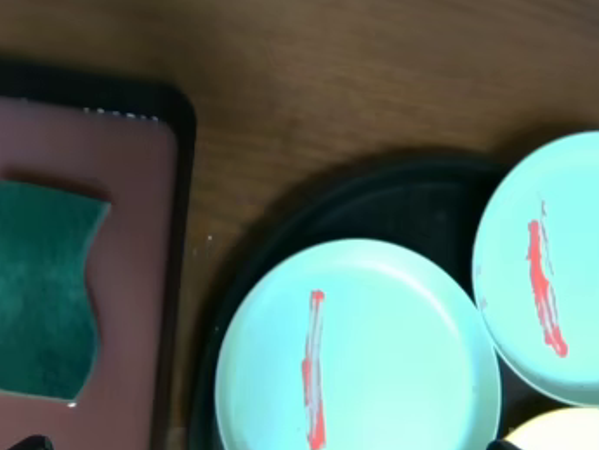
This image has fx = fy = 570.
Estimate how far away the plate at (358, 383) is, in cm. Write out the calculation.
Real size: about 18.3 cm
Edges: (216, 394), (499, 394)
Apparent size = 499 - 216 = 283 px
Distance = focal length * real size / apparent size = 570 * 18.3 / 283 = 36.9 cm
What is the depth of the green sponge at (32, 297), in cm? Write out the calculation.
Real size: about 11.2 cm
Edges: (21, 393), (46, 187)
Apparent size = sqrt((46 - 21)^2 + (393 - 187)^2) = 208 px
Distance = focal length * real size / apparent size = 570 * 11.2 / 208 = 30.7 cm
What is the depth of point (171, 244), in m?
0.35
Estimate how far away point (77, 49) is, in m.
0.36
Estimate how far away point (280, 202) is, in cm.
37.6
